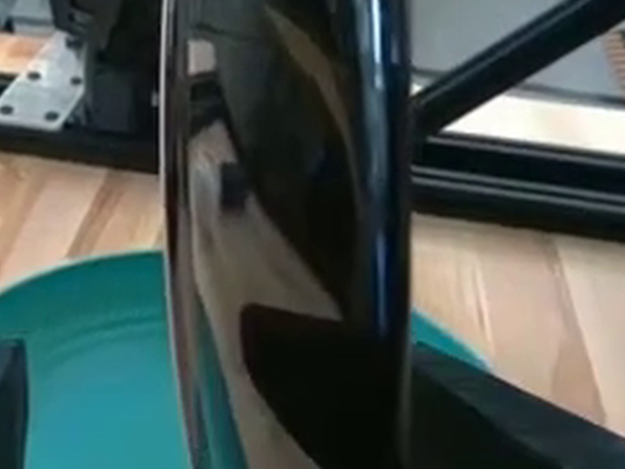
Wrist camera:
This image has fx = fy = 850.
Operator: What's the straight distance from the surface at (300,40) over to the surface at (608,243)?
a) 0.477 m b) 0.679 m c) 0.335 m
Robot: a
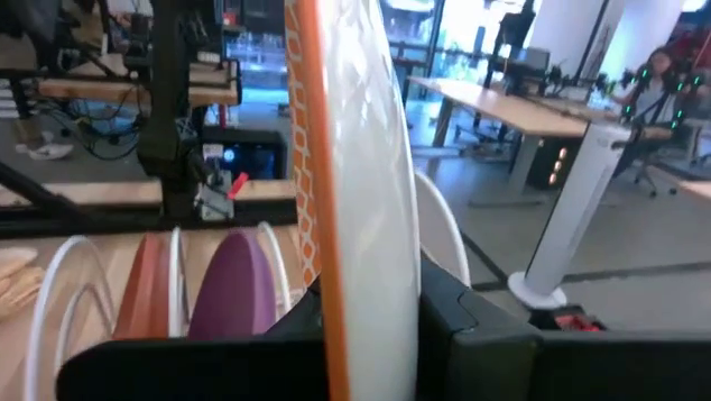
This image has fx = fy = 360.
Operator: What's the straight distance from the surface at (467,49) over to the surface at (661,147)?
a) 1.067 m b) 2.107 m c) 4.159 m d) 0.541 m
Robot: b
